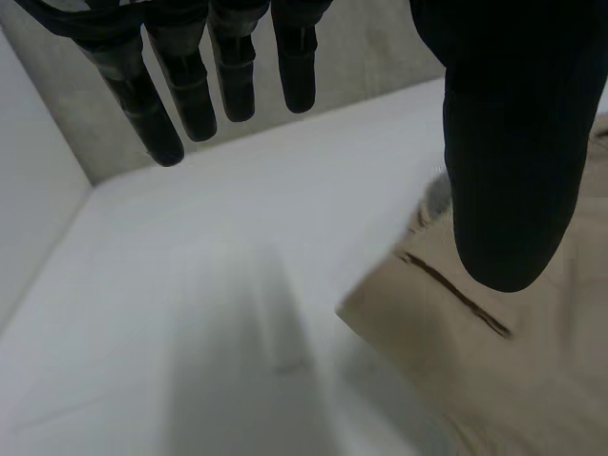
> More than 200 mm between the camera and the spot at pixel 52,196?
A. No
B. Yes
B.
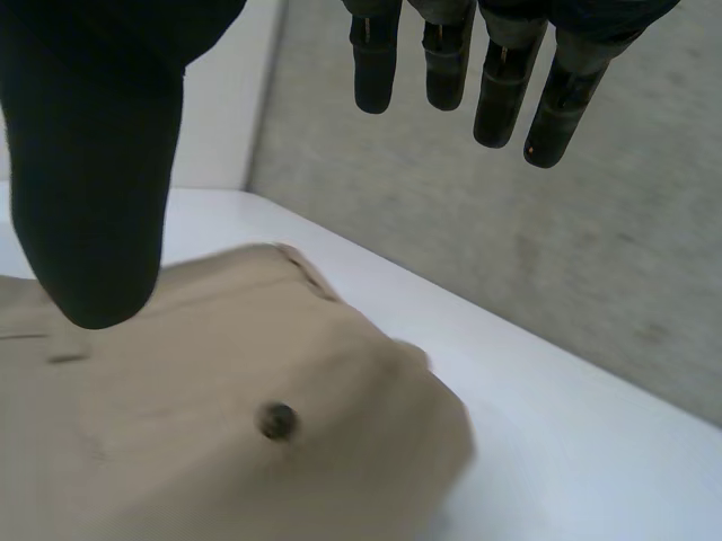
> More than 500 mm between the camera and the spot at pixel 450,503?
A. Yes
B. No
B.
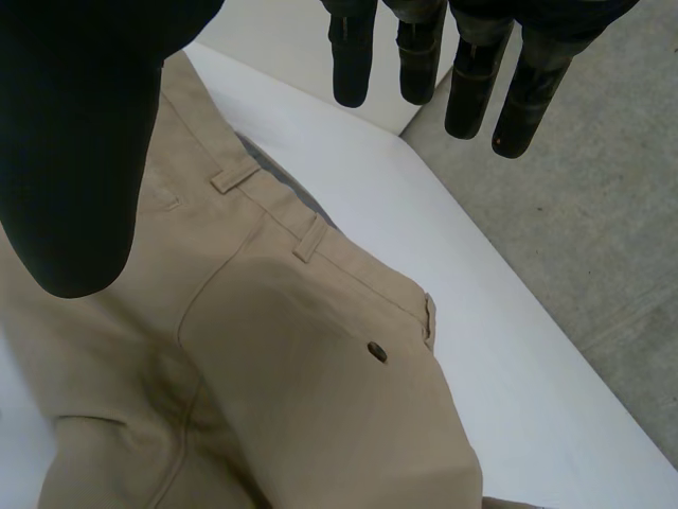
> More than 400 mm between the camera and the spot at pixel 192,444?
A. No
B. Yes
A.
